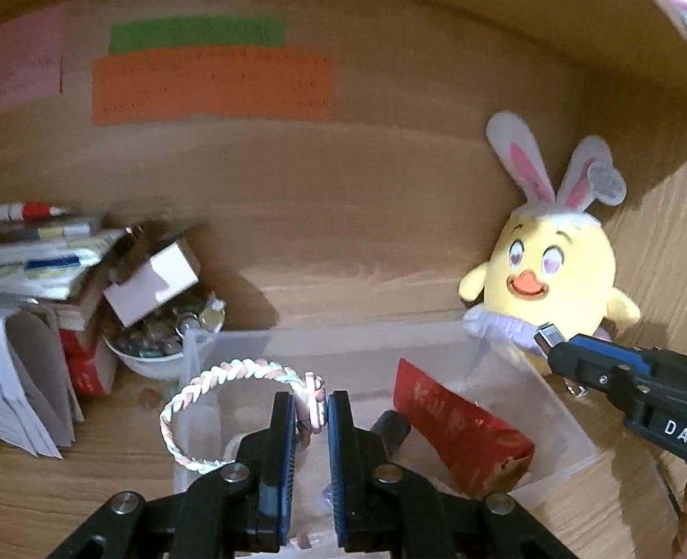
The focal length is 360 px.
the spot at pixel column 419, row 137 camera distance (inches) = 13
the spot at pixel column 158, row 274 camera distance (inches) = 10
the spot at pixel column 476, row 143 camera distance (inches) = 14
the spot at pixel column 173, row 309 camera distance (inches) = 11
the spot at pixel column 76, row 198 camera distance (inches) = 10
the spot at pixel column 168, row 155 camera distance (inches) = 11
